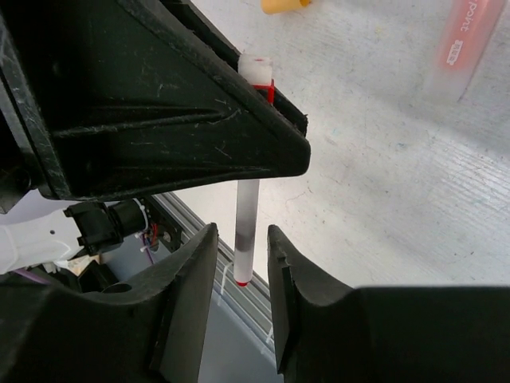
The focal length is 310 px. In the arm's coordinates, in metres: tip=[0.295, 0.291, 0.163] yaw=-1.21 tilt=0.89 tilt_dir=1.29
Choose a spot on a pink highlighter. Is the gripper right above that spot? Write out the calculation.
Pink highlighter: at (472, 20)
Where the gripper would land: (377, 166)
Error right in the picture ≈ 0.045 m
Error up in the picture ≈ 0.096 m
Picture right, in the arm's axes = (cos(yaw), sin(yaw)) = (cos(-1.21), sin(-1.21)) = (0.353, -0.936)
Picture up, in the arm's axes = (-sin(yaw), cos(yaw)) = (0.936, 0.353)
Move = error right * picture right + error up * picture up = 0.045 * (0.353, -0.936) + 0.096 * (0.936, 0.353) = (0.106, -0.008) m
New position = tip + move = (0.295, 0.291) + (0.106, -0.008) = (0.401, 0.283) m
Length of the move = sqrt(0.106^2 + (-0.008)^2) = 0.106 m
Lined up (within 0.02 m)? 0.106 >= 0.02, so no
